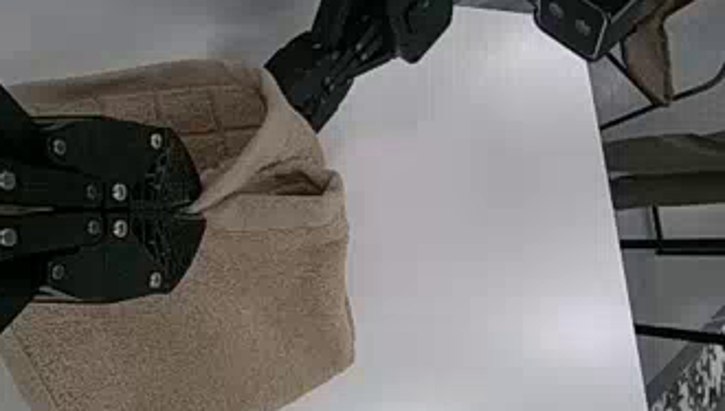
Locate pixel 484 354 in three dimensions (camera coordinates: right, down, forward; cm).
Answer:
(12.2, 15.0, 47.7)

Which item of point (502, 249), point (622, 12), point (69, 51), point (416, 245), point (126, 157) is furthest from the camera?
point (502, 249)

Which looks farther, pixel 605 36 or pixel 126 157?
pixel 605 36

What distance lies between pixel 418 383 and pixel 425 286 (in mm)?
85

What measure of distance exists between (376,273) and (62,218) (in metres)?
0.291

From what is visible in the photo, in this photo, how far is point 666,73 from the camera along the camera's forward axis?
1837mm

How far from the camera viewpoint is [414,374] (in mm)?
420

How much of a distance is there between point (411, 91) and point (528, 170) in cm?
18.8

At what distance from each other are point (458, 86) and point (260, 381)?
0.338m

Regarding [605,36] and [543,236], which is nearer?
[605,36]

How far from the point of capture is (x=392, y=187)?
1.397 ft

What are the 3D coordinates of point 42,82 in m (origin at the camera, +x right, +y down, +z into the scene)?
(-0.163, -0.063, 0.242)

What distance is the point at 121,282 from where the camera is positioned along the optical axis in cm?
16.0

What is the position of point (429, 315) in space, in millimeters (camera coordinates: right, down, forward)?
(62, 101, 438)

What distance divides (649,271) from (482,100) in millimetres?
2690

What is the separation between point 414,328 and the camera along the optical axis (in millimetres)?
426

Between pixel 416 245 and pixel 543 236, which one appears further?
pixel 543 236

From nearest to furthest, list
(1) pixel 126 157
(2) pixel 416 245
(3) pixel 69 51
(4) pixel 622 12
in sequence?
1. (1) pixel 126 157
2. (4) pixel 622 12
3. (3) pixel 69 51
4. (2) pixel 416 245

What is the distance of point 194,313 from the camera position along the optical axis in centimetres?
27.7

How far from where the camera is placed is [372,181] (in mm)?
412

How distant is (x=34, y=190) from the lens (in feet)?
0.425

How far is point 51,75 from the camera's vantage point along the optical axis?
0.276m

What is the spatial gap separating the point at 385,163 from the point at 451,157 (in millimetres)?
85
